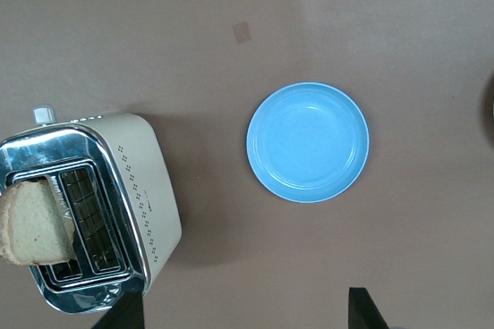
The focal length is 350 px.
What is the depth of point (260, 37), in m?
0.549
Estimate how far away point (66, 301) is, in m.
0.454
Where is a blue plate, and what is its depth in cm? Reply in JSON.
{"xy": [308, 141], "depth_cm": 57.8}
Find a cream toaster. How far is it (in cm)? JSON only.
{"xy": [151, 189], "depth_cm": 50.2}
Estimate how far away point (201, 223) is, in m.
0.620
